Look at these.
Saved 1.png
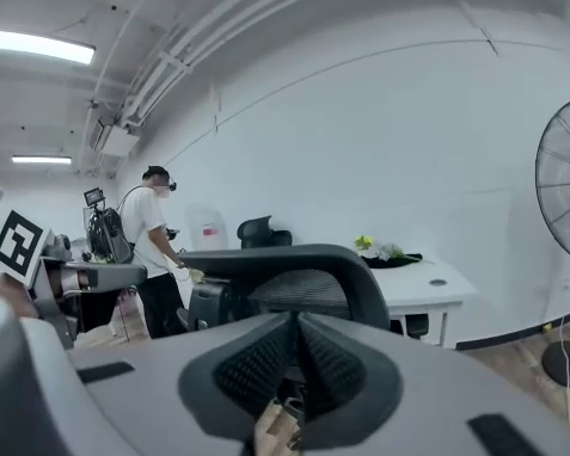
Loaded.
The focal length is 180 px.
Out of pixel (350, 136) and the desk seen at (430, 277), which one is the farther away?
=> Pixel (350, 136).
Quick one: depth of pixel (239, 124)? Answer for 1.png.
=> 1.49 m.
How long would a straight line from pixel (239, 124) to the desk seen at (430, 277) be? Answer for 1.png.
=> 1.79 m.
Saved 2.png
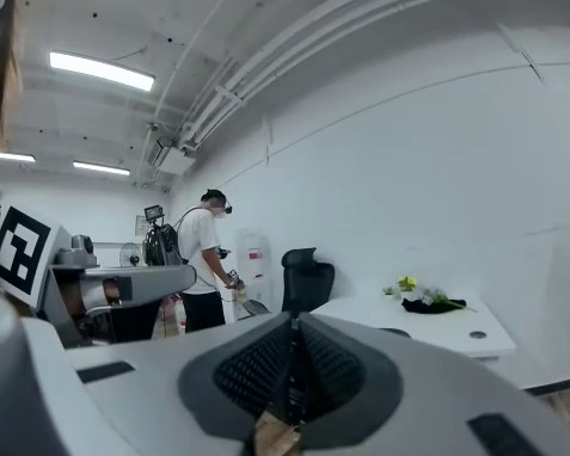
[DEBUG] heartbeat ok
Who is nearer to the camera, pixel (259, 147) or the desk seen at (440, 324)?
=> The desk seen at (440, 324).
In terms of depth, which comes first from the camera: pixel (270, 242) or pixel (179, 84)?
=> Pixel (270, 242).
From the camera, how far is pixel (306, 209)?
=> 1.50 m.
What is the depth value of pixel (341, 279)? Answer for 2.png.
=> 1.25 m.
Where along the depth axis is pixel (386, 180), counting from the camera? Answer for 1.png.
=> 0.97 m.
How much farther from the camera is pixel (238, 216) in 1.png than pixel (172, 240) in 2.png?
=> 0.34 m.
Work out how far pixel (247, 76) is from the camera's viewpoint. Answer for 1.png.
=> 1.42 m.
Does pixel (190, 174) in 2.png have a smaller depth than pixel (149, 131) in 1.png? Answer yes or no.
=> No.
